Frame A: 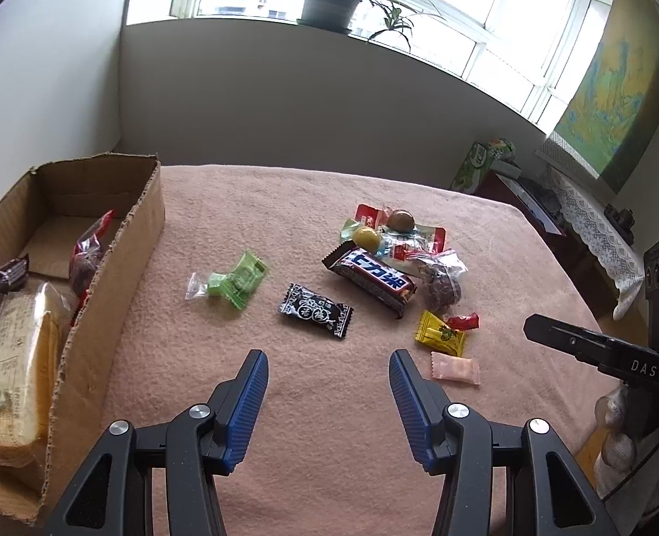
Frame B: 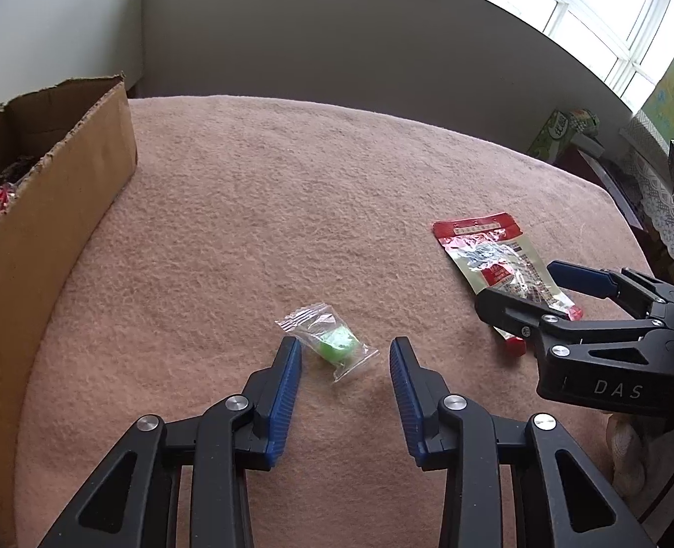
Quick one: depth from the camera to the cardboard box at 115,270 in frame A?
13.0 centimeters
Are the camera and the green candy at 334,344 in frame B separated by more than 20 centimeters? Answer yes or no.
no
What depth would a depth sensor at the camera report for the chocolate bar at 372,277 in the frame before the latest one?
22.6 centimeters
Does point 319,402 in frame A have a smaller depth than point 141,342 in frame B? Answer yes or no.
no
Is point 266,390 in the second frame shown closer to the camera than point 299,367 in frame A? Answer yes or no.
yes
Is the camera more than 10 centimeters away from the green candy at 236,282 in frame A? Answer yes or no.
yes
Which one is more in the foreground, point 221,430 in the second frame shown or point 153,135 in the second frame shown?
point 221,430 in the second frame shown
